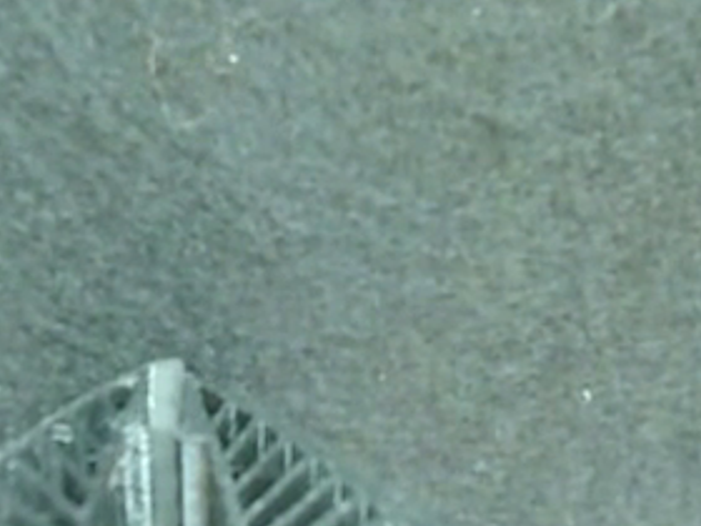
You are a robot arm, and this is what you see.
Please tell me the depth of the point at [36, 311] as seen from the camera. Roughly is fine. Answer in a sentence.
Measured from the camera, the point at [36, 311] is 119 millimetres away.
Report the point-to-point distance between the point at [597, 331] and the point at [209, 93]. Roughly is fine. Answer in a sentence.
The straight-line distance between the point at [597, 331] and the point at [209, 93] is 48 millimetres.
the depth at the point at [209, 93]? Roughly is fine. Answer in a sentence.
In this image, the depth of the point at [209, 93] is roughly 117 millimetres.
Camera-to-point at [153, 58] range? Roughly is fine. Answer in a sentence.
From the viewpoint of this photo, the point at [153, 58] is 116 millimetres away.
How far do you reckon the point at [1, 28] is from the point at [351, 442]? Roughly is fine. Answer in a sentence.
In the real scene, the point at [1, 28] and the point at [351, 442] are separated by 57 millimetres, point to point.
